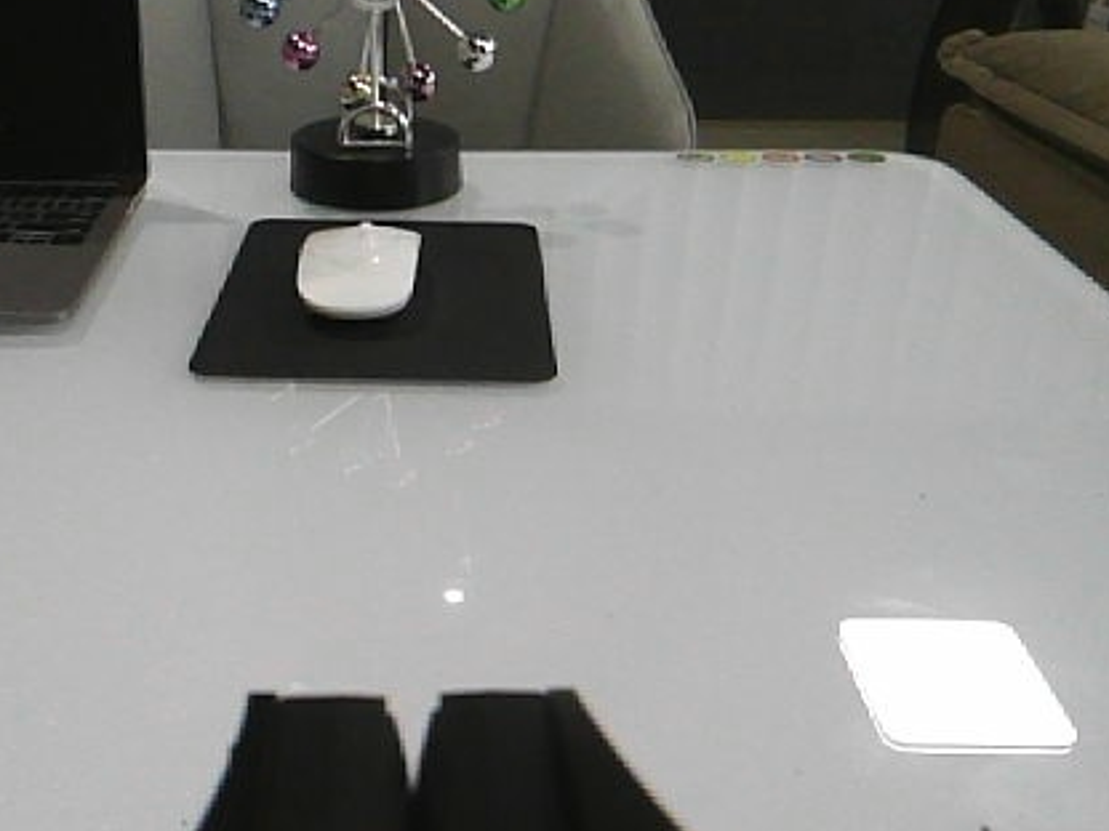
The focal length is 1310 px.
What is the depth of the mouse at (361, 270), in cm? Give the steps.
Physical size ≈ 5.8 cm
Edges: (297, 270), (417, 270)
Apparent size = 417 - 297 = 120 px
Depth = focal length × physical size / apparent size = 1310 × 5.8 / 120 = 63.3 cm
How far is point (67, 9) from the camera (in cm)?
76.3
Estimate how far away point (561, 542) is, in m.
0.462
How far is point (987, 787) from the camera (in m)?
0.358
